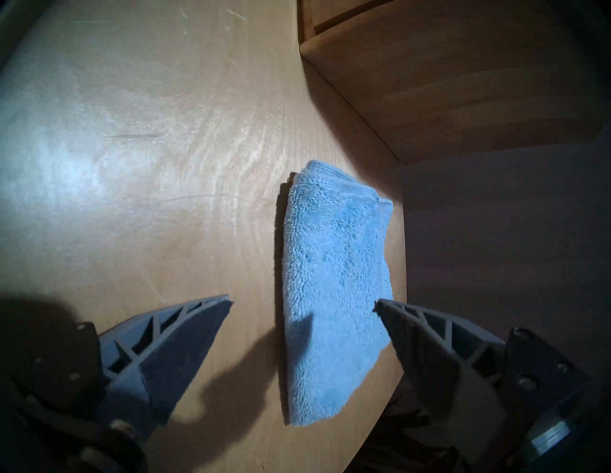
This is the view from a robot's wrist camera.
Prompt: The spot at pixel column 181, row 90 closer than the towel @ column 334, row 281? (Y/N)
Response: Y

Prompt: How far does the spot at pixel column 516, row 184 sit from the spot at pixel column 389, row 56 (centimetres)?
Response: It's about 91.2 centimetres.

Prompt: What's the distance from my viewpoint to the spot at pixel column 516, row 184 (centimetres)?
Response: The depth is 74.6 centimetres.

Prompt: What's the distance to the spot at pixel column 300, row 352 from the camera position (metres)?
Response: 0.151 metres, roughly.

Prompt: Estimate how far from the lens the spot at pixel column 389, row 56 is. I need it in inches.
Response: Maybe 7.6 inches.

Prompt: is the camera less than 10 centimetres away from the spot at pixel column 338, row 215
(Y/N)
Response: N

